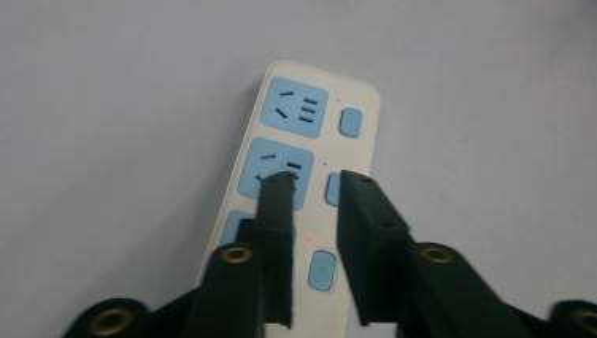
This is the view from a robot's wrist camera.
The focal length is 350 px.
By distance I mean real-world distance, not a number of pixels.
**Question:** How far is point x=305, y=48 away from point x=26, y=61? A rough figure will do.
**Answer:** My estimate is 18 centimetres.

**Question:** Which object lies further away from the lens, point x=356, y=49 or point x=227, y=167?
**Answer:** I'd go with point x=356, y=49.

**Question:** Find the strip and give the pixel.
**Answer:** x=297, y=107

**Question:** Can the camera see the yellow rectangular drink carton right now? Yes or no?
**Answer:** No

